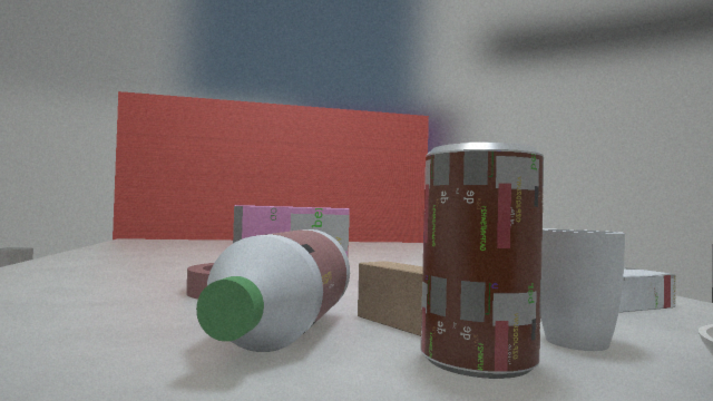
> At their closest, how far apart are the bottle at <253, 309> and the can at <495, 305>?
5.9 centimeters
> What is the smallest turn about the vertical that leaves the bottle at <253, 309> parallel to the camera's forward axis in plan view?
10 degrees
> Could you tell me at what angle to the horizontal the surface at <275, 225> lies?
90 degrees
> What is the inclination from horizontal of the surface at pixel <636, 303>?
90 degrees
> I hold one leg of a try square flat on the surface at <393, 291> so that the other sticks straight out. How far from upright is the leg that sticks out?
90 degrees
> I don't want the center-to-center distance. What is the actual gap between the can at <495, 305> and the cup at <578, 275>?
3.0 centimeters
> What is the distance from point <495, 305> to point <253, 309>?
12.1 centimeters
